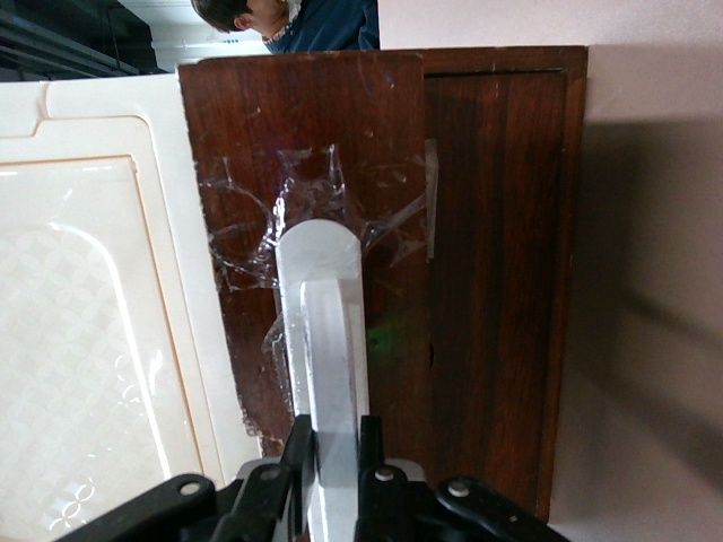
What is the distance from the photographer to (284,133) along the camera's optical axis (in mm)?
148

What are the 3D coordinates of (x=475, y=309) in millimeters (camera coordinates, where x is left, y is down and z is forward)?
(-73, 21, 289)

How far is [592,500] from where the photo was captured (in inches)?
11.43

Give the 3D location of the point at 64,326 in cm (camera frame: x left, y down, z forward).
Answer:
(17.9, 2.9, 26.0)

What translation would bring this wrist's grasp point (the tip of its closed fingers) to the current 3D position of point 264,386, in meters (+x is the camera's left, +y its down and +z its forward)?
(0.028, -0.009, 0.012)

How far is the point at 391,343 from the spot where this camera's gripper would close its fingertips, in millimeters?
37

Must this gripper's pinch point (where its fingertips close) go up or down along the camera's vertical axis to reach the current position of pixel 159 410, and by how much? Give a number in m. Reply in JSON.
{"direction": "down", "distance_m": 0.034}

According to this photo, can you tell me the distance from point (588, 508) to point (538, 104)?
26.7cm

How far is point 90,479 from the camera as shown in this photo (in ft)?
0.94

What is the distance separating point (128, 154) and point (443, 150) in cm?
17.6

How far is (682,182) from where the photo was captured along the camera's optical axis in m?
0.19

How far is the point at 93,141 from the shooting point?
235mm

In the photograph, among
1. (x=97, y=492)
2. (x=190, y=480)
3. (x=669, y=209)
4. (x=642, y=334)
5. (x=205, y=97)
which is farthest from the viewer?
(x=97, y=492)

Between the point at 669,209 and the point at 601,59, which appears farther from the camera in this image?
the point at 601,59

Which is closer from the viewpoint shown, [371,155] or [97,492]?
[371,155]

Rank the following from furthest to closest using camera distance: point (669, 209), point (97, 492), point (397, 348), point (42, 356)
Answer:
point (97, 492), point (42, 356), point (669, 209), point (397, 348)

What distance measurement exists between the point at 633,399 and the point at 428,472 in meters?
0.13

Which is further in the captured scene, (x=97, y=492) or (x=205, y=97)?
(x=97, y=492)

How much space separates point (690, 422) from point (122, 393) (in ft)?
1.03

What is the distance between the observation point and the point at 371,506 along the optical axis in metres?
0.10

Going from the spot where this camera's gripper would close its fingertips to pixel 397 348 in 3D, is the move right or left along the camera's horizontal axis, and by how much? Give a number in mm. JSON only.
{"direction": "right", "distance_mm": 25}

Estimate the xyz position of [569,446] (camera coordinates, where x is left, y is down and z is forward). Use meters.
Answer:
(-0.146, 0.120, 0.310)

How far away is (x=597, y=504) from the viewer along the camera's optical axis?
0.29m

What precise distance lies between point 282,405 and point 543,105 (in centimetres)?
21.3

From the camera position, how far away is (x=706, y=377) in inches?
7.53

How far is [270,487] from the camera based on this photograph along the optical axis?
109mm

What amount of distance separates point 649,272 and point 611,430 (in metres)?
0.10
